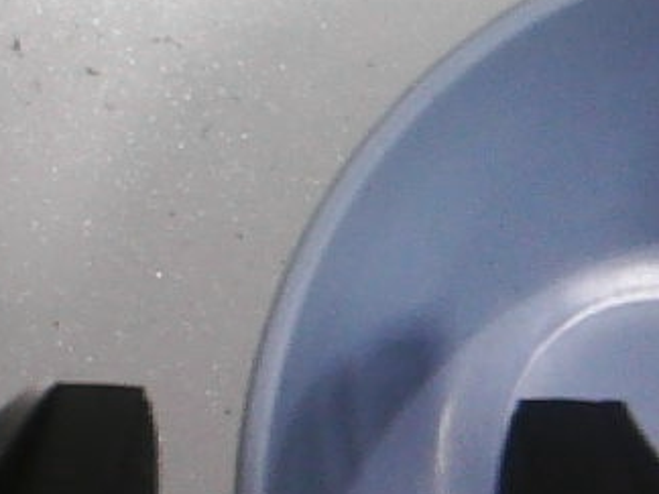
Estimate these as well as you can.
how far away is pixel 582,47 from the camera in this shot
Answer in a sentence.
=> The camera sees pixel 582,47 at a depth of 13 cm.
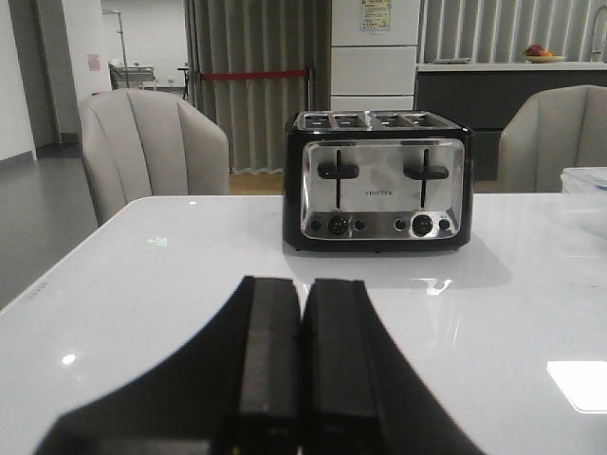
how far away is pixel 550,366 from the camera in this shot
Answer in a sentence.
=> The camera sees pixel 550,366 at a depth of 42 cm.
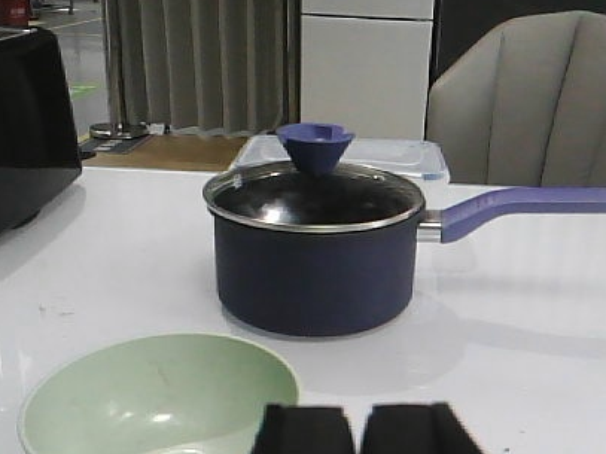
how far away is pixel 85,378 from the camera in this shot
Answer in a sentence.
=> The camera sees pixel 85,378 at a depth of 41 cm.
